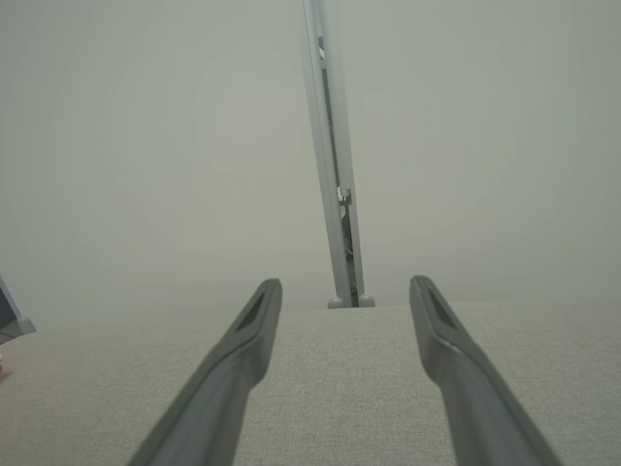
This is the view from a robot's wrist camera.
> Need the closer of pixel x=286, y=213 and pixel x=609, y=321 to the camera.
pixel x=609, y=321
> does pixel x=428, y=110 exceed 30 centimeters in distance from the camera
Yes.
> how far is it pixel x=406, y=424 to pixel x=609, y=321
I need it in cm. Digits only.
30.1
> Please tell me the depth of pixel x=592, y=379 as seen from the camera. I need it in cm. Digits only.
25.6
